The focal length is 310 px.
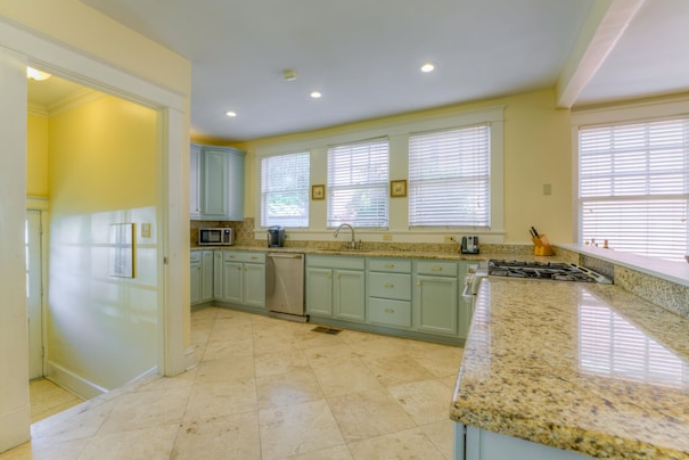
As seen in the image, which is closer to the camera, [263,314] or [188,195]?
[188,195]

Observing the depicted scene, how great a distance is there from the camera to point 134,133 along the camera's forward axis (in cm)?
264

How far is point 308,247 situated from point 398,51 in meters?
2.73

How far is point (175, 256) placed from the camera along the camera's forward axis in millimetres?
2426

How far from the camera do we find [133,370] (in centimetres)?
265

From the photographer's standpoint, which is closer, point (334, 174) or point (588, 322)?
point (588, 322)

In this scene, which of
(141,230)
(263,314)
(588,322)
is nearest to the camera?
(588,322)

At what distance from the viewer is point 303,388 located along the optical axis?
7.39 ft

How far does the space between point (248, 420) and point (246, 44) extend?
263 centimetres

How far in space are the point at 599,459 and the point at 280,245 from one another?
4356 millimetres

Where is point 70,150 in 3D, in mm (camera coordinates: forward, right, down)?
(3248, -2923, -843)

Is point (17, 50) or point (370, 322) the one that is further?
point (370, 322)

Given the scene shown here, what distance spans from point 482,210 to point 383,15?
228cm

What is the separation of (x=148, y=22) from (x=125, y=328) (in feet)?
8.06

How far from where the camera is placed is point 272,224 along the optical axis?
4.81m

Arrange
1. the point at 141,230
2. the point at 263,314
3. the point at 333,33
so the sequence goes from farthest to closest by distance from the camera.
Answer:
the point at 263,314 > the point at 141,230 > the point at 333,33

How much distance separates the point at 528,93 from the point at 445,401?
3.07m

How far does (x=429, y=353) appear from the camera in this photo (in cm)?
293

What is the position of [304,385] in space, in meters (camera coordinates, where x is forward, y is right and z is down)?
(2.30, -0.30, 1.16)

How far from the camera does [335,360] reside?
108 inches

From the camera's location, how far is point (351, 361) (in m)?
2.73

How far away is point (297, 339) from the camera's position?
3.24 metres

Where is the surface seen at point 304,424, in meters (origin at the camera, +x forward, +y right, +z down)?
(1.85, -0.24, 1.16)
